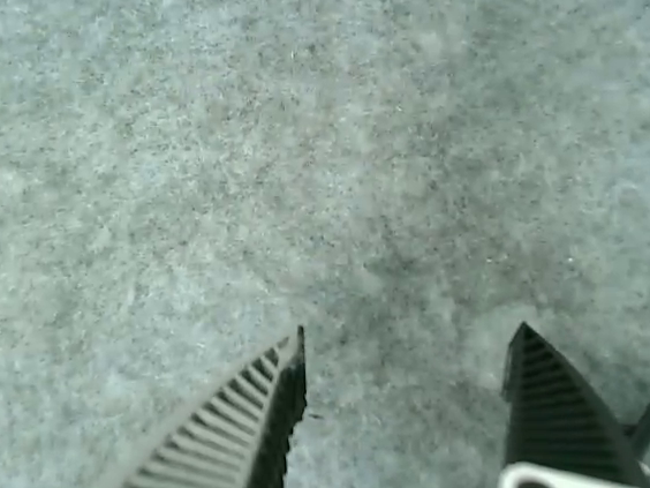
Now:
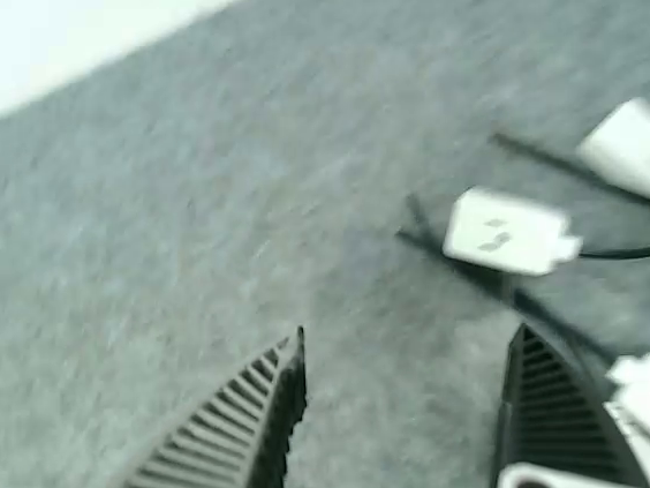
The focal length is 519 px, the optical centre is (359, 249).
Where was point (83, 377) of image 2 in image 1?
[118, 52]
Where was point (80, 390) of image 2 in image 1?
[111, 68]
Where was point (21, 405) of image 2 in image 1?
[26, 70]
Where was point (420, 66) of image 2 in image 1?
out of view
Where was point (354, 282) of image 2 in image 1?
[542, 9]
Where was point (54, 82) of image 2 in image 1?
out of view
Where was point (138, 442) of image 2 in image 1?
[186, 157]
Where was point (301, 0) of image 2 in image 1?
out of view
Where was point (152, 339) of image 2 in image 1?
[224, 22]
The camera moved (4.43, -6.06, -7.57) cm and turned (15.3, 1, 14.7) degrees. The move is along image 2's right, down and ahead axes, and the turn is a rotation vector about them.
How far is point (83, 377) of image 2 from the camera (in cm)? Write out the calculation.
Match in image 1: (118, 52)
Lens distortion: small
Corrected for the turn = (118, 52) rotated by (-15.3, -1, -14.7) degrees = (95, 261)
Disparity in y = 261 - 377 = -116 px
Pixels from centre = 261 - 249 = 12 px
Depth = (focal length × move down - pixels from centre × move ahead) / disparity = (519 × (-6.06) - 12 × (-7.57)) / (-116) = (-3145.14 - (-90.84)) / (-116) = -3054.3 / (-116) = 26.3 cm
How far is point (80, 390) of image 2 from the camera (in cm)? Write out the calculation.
Match in image 1: (111, 68)
Lens distortion: small
Corrected for the turn = (111, 68) rotated by (-15.3, -1, -14.7) degrees = (90, 278)
Disparity in y = 278 - 390 = -112 px
Pixels from centre = 278 - 249 = 29 px
Depth = (focal length × move down - pixels from centre × move ahead) / disparity = (519 × (-6.06) - 29 × (-7.57)) / (-112) = (-3145.14 - (-219.53)) / (-112) = -2925.61 / (-112) = 26.1 cm
